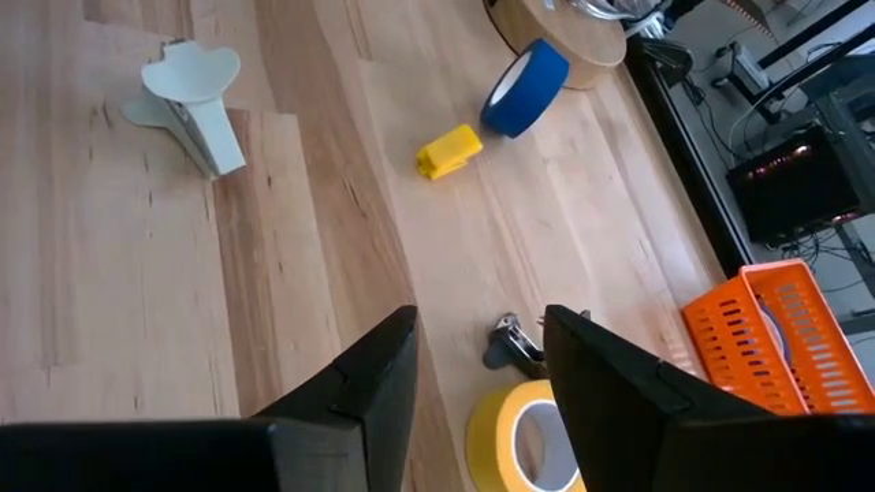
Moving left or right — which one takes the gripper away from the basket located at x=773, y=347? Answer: left
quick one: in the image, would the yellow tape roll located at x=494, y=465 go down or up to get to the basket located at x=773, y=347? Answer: up
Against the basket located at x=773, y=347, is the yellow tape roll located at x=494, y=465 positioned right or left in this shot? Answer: left
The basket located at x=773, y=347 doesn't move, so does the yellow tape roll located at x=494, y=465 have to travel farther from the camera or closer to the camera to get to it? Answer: farther
